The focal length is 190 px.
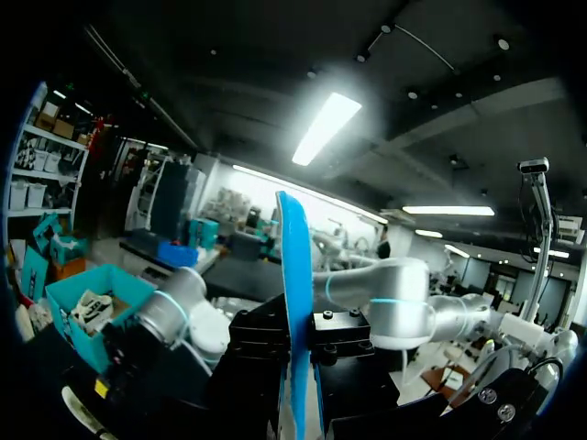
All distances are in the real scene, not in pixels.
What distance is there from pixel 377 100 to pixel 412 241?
5.64 meters

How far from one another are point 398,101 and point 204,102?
430.2 cm

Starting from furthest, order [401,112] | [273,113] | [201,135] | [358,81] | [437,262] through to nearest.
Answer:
[437,262] > [201,135] > [273,113] > [401,112] > [358,81]

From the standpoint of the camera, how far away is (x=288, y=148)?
212.12 inches

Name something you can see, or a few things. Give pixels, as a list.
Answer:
- insole [293, 303]

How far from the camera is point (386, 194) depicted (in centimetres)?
603.8

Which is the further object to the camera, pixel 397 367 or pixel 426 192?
pixel 426 192

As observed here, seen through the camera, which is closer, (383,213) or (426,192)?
(426,192)

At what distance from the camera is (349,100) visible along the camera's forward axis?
1.41 meters

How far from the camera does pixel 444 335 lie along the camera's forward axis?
0.30 meters

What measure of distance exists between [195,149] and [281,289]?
21.605ft

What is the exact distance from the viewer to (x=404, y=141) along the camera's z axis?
7.978 ft

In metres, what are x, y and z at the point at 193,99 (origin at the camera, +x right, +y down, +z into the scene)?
(-2.550, -2.993, 3.260)

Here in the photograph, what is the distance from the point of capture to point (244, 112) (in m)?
3.92

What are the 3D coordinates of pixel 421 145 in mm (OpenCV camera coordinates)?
(2249, -1548, 2915)

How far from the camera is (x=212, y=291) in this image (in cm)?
120.0

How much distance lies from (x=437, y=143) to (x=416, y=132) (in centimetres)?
104.2

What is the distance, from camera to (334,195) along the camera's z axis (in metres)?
6.35
